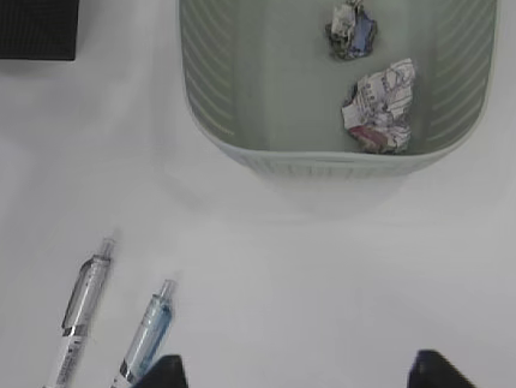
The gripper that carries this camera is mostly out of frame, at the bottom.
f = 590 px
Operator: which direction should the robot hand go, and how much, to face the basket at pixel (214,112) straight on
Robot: left 39 millimeters, up 6 millimeters
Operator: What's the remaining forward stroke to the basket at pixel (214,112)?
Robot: 227 millimeters
